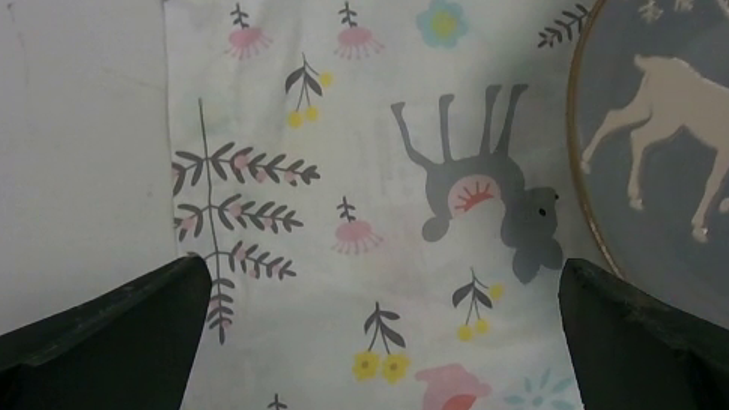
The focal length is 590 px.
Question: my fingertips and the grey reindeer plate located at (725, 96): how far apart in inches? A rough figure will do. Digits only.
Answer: 9

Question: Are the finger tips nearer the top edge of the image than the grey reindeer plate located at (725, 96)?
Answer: no

